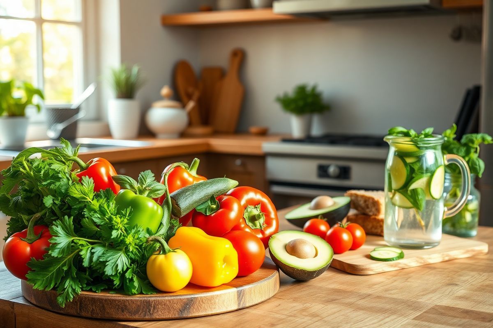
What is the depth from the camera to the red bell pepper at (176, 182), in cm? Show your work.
Opposite edges: (196, 157), (183, 225)
Physical size across the line of sight ≈ 13.2 cm
Apparent size = √((196 − 183)² + (225 − 157)²) = 69 px
Focal length ≈ 600 px
Depth = focal length × physical size ÷ apparent size = 600 × 13.2 ÷ 69 = 114.8 cm
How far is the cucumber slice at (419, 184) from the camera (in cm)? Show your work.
Opposite edges: (428, 176), (428, 199)
Physical size across the line of sight ≈ 4.6 cm
Apparent size = 199 − 176 = 23 px
Depth = focal length × physical size ÷ apparent size = 600 × 4.6 ÷ 23 = 120.0 cm
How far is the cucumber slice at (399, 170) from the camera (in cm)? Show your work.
Opposite edges: (395, 155), (400, 188)
Physical size across the line of sight ≈ 6.5 cm
Apparent size = √((400 − 395)² + (188 − 155)²) = 33 px
Depth = focal length × physical size ÷ apparent size = 600 × 6.5 ÷ 33 = 118.2 cm
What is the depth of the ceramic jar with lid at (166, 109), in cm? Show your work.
Opposite edges: (166, 85), (166, 138)
Physical size across the line of sight ≈ 30.9 cm
Apparent size = 138 − 85 = 53 px
Depth = focal length × physical size ÷ apparent size = 600 × 30.9 ÷ 53 = 349.8 cm
